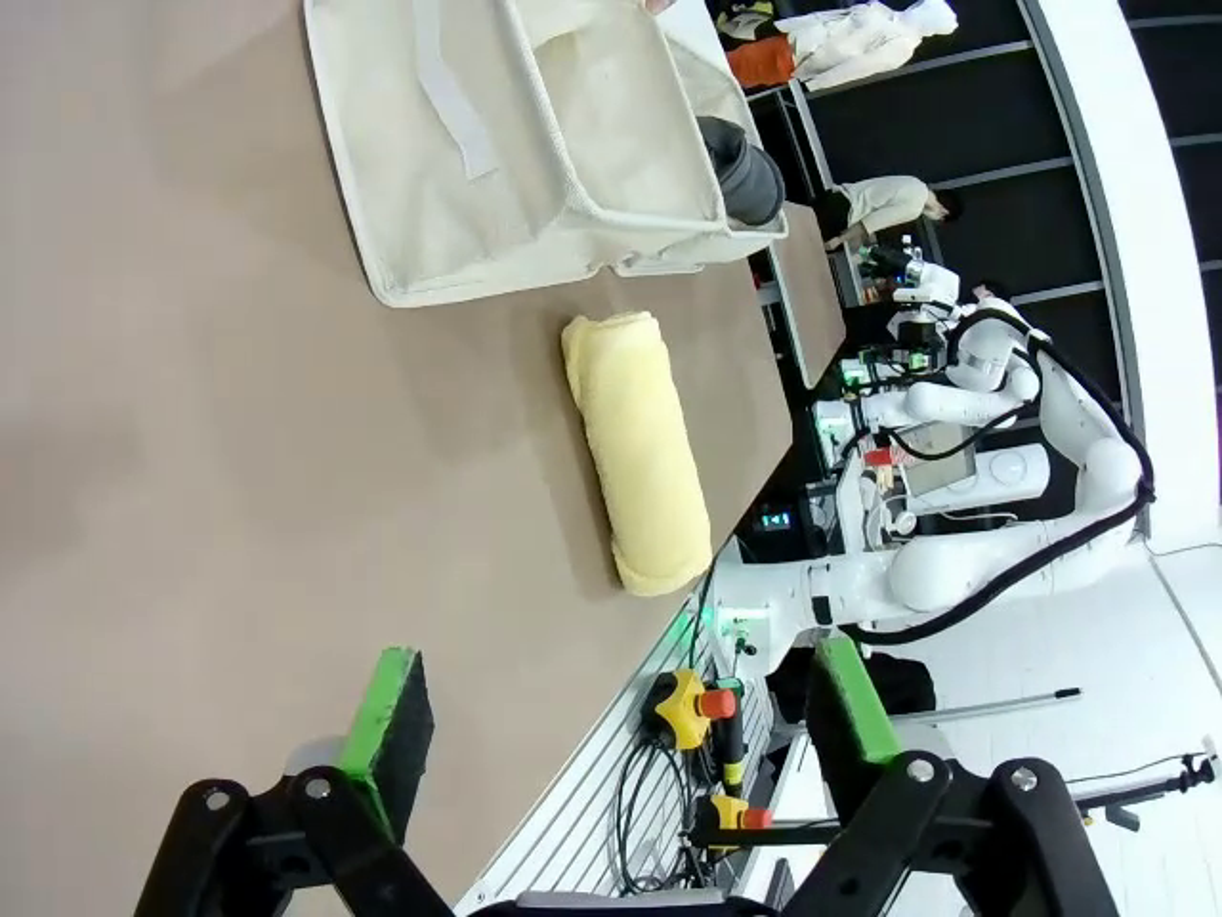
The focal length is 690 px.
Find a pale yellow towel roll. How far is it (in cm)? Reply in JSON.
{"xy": [617, 362], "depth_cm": 49.3}
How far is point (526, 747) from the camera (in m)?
0.406
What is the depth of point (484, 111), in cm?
31.1
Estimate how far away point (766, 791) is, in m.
1.188
